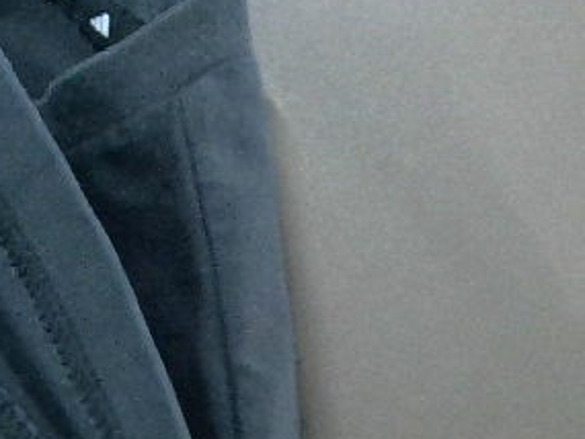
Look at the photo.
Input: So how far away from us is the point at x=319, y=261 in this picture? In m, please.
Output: The distance between the lens and the point at x=319, y=261 is 0.215 metres.
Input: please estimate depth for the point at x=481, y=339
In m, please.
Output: The point at x=481, y=339 lies at roughly 0.211 metres from the camera.
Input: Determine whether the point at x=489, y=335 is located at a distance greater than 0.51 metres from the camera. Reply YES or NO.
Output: NO.
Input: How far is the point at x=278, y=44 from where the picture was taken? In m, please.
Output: The image puts the point at x=278, y=44 at a depth of 0.223 metres.
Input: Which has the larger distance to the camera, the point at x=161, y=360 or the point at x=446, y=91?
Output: Of the point at x=161, y=360 and the point at x=446, y=91, the one with the larger depth is the point at x=446, y=91.
